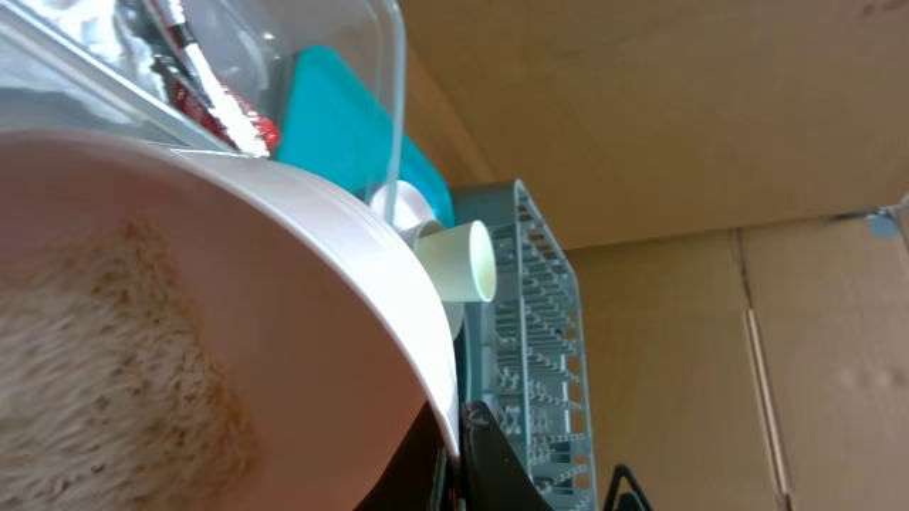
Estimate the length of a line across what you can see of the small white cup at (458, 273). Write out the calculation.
Physical size ≈ 6.6 cm
Edge pixels: (449, 230), (465, 300)
Apparent size = √((465 − 449)² + (300 − 230)²) = 72 px
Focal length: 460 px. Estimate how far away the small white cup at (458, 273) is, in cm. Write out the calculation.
Distance = focal length × physical size / apparent size = 460 × 6.6 / 72 = 42.2 cm
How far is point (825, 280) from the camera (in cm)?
100.8
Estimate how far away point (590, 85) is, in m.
0.665
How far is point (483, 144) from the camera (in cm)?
79.8
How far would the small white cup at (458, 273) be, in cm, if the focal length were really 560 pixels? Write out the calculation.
Distance = focal length × physical size / apparent size = 560 × 6.6 / 72 = 51.3 cm
